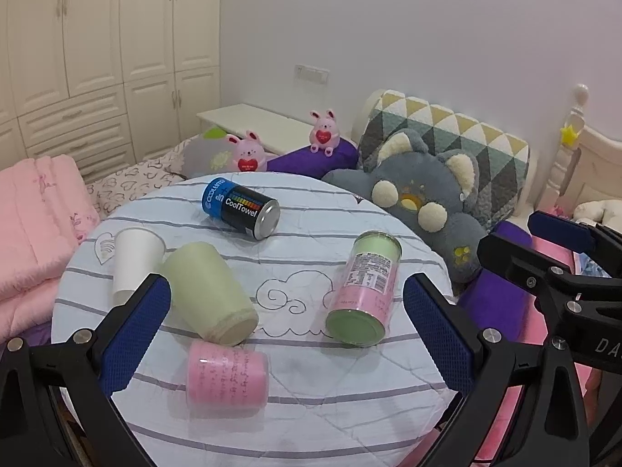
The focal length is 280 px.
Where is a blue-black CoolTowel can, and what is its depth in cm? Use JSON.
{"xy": [244, 208], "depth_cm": 39.7}
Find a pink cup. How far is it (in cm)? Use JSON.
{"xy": [223, 377], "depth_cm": 19.0}
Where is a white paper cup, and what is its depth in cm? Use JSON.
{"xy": [140, 249], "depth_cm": 30.1}
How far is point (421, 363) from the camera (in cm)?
24.1
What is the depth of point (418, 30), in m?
0.953
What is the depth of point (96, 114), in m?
1.523
